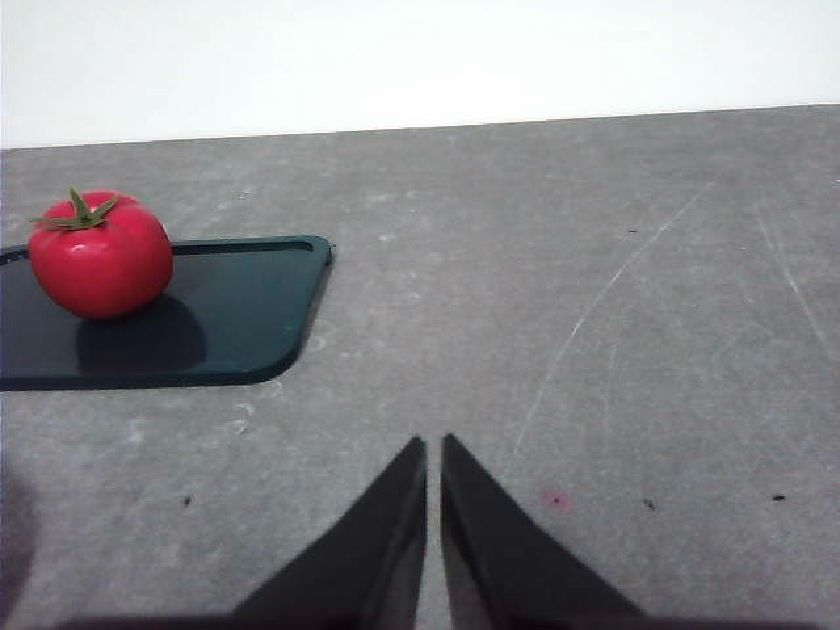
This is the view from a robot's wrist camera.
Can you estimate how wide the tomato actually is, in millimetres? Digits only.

74

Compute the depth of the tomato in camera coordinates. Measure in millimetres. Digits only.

340

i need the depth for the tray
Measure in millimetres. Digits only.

365

